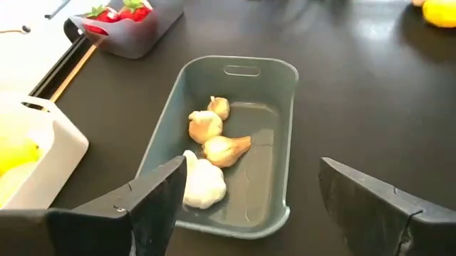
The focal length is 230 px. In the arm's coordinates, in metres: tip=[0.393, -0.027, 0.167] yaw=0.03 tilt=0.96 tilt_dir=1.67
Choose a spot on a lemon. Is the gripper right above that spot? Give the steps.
Lemon: at (19, 152)
Spot straight below the gripper: (257, 238)
Offset right in the image ~ -0.312 m
Offset up in the image ~ 0.105 m
Image right, in the arm's axes = (cos(yaw), sin(yaw)) = (cos(0.03), sin(0.03)) = (1.000, 0.030)
Image up, in the arm's axes = (-sin(yaw), cos(yaw)) = (-0.030, 1.000)
Move = offset right * image right + offset up * image up = -0.312 * (1.000, 0.030) + 0.105 * (-0.030, 1.000) = (-0.315, 0.096) m
New position = tip + move = (0.393, -0.027) + (-0.315, 0.096) = (0.078, 0.069) m
Distance to move = sqrt((-0.315)**2 + 0.096**2) = 0.329 m
Lined up (within 0.02 m)? 0.329 >= 0.02, so no
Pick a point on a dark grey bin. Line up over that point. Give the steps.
Dark grey bin: at (255, 81)
Spot straight below the gripper: (257, 238)
Offset right in the image ~ 0.012 m
Offset up in the image ~ 0.184 m
Image right, in the arm's axes = (cos(yaw), sin(yaw)) = (cos(0.03), sin(0.03)) = (1.000, 0.030)
Image up, in the arm's axes = (-sin(yaw), cos(yaw)) = (-0.030, 1.000)
Move = offset right * image right + offset up * image up = 0.012 * (1.000, 0.030) + 0.184 * (-0.030, 1.000) = (0.006, 0.184) m
New position = tip + move = (0.393, -0.027) + (0.006, 0.184) = (0.399, 0.157) m
Distance to move = sqrt(0.006**2 + 0.184**2) = 0.184 m
Lined up before moving (within 0.02 m)? 0.184 >= 0.02, so no
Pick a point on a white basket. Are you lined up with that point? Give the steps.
White basket: at (62, 142)
Spot straight below the gripper: (257, 238)
Offset right in the image ~ -0.239 m
Offset up in the image ~ 0.107 m
Image right, in the arm's axes = (cos(yaw), sin(yaw)) = (cos(0.03), sin(0.03)) = (1.000, 0.030)
Image up, in the arm's axes = (-sin(yaw), cos(yaw)) = (-0.030, 1.000)
Move = offset right * image right + offset up * image up = -0.239 * (1.000, 0.030) + 0.107 * (-0.030, 1.000) = (-0.242, 0.100) m
New position = tip + move = (0.393, -0.027) + (-0.242, 0.100) = (0.151, 0.073) m
Distance to move = sqrt((-0.242)**2 + 0.100**2) = 0.262 m
Lined up (within 0.02 m)? 0.262 >= 0.02, so no
